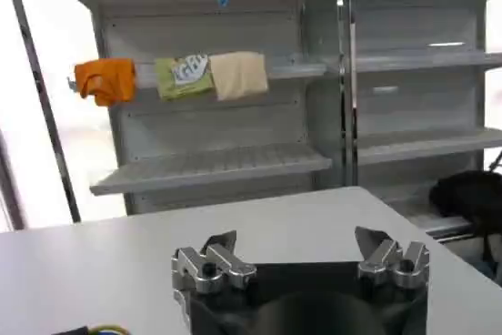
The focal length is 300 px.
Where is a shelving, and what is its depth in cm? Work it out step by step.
Pixel: (237, 163)
Opposite edges: (103, 179), (318, 154)
Size in pixels = sqrt((318 - 103)^2 + (179 - 154)^2) = 216 px
Physical size: about 86.7 cm
Depth = focal length * physical size / size in pixels = 300 * 86.7 / 216 = 120.4 cm
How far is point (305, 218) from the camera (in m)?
0.536
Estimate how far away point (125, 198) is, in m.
1.455
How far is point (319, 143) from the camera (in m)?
1.407
